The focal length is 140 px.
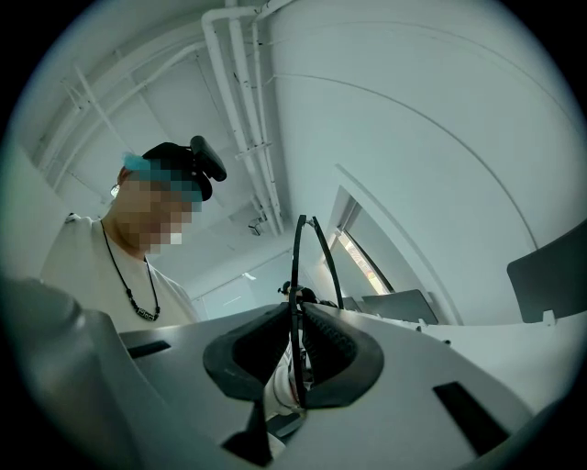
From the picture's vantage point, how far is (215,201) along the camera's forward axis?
2430mm

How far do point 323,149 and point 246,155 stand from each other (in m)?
0.961

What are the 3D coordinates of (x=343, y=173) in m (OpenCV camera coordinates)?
(0.302, -0.395, 0.811)

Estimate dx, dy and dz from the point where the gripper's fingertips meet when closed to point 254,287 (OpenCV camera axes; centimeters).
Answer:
(-80.5, 96.4, 245.2)

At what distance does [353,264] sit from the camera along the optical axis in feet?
5.386

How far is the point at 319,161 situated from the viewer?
40.42 inches

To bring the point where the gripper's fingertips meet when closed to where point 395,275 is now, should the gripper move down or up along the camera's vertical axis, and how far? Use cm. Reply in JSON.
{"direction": "down", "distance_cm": 29.7}

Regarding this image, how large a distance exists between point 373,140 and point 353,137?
0.135m

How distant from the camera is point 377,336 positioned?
0.056 m

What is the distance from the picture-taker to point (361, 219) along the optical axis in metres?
1.170

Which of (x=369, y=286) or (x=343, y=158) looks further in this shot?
(x=369, y=286)

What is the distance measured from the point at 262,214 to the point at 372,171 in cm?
232.8

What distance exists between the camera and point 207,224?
9.087 ft

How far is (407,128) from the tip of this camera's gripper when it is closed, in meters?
0.669

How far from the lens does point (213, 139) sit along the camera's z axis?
153.3 cm

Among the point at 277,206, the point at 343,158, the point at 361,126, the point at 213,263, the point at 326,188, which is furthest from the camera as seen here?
the point at 213,263

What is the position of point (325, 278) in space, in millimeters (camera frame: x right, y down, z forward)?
(566, 827, 2584)

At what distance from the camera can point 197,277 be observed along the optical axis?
2564 mm

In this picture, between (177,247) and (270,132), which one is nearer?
(270,132)

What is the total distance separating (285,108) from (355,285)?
2283 millimetres

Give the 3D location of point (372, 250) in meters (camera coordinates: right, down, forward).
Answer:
(0.731, 0.135, 1.214)

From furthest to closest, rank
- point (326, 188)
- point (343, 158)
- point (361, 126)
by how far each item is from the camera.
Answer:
point (326, 188)
point (343, 158)
point (361, 126)

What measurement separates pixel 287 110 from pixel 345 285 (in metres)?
2.459

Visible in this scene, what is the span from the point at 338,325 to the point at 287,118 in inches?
63.22

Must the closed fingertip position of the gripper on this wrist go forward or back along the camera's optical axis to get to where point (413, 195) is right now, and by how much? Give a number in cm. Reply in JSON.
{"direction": "forward", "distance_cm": 37.1}

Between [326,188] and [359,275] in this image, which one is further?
[359,275]

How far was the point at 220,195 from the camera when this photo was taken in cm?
239.8
